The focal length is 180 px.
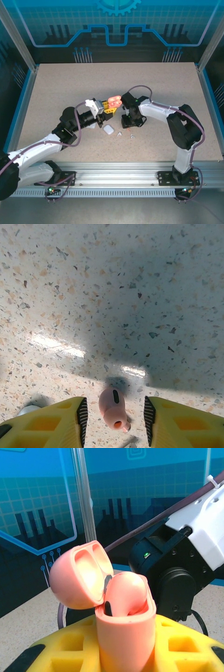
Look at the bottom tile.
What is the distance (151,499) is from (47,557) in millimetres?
458

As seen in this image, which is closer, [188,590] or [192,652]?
[192,652]

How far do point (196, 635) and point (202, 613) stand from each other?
491 millimetres

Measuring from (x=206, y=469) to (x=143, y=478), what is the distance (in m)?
0.219

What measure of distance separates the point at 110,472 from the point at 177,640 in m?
0.767

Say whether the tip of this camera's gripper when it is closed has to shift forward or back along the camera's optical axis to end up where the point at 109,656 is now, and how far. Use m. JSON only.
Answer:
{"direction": "back", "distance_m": 0.034}

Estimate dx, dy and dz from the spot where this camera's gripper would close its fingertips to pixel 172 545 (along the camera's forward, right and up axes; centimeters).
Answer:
(6.0, 4.4, 4.7)

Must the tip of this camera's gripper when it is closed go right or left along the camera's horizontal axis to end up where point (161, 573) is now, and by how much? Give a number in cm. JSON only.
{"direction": "right", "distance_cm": 3.5}

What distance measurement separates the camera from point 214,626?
1.441ft

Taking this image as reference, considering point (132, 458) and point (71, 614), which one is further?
point (132, 458)

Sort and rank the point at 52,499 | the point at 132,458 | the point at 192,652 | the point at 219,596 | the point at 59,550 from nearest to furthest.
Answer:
1. the point at 192,652
2. the point at 219,596
3. the point at 132,458
4. the point at 52,499
5. the point at 59,550

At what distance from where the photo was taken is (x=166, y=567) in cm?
15.6

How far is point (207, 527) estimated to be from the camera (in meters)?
0.149

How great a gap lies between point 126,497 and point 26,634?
587 mm

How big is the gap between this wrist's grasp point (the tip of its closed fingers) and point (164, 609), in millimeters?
74

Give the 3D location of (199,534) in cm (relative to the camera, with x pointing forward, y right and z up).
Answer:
(14.9, 7.4, 2.1)

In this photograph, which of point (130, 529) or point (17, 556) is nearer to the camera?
point (17, 556)

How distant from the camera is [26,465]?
0.613 meters

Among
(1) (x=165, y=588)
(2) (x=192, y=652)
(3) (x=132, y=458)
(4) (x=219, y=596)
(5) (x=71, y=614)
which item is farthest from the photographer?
(3) (x=132, y=458)

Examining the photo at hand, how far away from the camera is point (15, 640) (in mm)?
490

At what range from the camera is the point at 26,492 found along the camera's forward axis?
0.623 metres

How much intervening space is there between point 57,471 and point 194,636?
781 millimetres

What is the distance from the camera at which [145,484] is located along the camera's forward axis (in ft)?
2.214

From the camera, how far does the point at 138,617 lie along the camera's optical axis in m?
0.056

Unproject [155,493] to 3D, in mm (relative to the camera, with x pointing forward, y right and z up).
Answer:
(667, 164, 249)

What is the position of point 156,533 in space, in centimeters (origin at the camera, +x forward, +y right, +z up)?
(19.4, 4.8, 2.8)

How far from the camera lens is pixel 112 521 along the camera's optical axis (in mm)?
815
